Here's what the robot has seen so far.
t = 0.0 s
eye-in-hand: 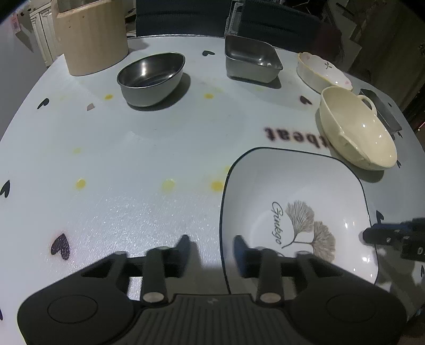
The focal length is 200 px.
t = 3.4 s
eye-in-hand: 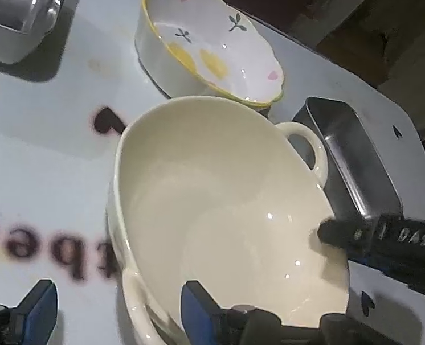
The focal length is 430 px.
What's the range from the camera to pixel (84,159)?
27.1 cm.

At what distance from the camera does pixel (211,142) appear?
29.7 cm.

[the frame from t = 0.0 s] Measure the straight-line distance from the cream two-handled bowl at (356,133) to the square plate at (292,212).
26.5 cm.

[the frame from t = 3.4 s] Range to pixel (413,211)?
56.2 cm.

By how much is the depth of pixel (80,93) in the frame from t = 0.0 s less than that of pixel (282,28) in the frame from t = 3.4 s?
201.4 cm.

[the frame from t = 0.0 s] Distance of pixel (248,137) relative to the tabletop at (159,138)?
12.1 cm.

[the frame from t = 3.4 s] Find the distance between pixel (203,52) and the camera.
40.0 cm.

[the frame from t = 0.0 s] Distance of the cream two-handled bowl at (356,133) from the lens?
31.1 cm.

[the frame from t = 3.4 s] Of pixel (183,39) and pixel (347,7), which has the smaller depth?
Pixel (183,39).

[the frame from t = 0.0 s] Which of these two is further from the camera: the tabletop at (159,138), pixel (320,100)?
Pixel (320,100).

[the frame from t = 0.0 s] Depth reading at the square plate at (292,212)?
21.5 cm.

